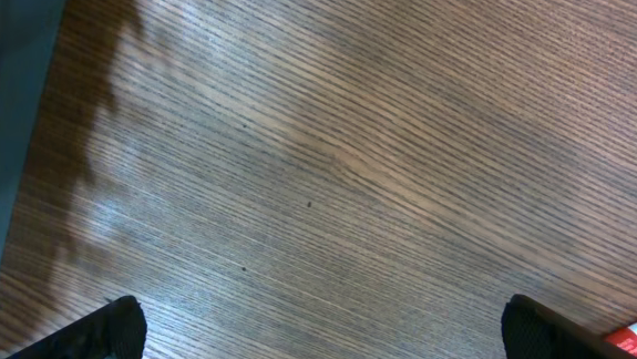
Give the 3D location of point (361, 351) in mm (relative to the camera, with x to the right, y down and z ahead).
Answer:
(21, 85, 174)

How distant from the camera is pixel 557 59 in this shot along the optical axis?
5.66 inches

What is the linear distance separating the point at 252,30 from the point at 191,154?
61 mm

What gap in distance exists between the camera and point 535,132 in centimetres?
14.9

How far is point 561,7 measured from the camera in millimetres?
141

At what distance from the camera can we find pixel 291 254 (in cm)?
16.9

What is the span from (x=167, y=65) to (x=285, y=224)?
0.087 meters

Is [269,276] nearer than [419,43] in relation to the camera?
No

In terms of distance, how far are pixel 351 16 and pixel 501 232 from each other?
0.373 feet

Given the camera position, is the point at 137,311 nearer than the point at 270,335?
Yes

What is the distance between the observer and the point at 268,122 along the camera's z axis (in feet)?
0.524

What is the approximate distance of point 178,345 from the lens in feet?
0.604

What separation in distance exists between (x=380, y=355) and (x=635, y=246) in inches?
4.91

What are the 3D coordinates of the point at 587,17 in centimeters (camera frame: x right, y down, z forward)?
(10.7, -6.4, 14.0)

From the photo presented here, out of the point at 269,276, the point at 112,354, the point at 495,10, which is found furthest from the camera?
the point at 269,276

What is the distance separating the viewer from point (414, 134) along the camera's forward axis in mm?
154

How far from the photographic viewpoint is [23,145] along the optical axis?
171 mm

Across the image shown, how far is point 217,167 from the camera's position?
0.543 feet

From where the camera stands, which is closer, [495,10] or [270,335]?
[495,10]

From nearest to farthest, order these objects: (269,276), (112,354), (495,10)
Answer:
(112,354) < (495,10) < (269,276)

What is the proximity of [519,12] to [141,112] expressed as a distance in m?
0.166

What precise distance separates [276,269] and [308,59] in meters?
0.097

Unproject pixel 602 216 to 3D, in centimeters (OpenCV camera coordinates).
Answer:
(12.4, 1.6, 15.2)
